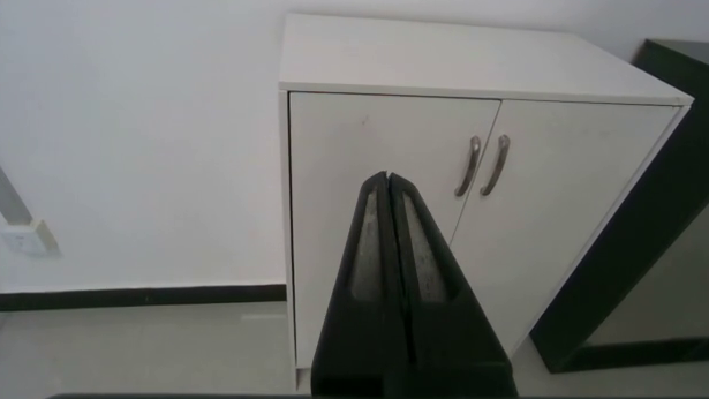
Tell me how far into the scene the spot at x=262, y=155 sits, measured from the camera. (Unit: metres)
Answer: 0.691 m
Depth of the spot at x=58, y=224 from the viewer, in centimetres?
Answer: 74.4 cm
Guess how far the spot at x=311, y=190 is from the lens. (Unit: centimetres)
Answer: 42.7 cm
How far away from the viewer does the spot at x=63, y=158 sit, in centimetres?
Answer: 65.7 cm
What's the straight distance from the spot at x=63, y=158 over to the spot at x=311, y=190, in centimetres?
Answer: 51.6 cm
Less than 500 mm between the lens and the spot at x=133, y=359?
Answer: Nope
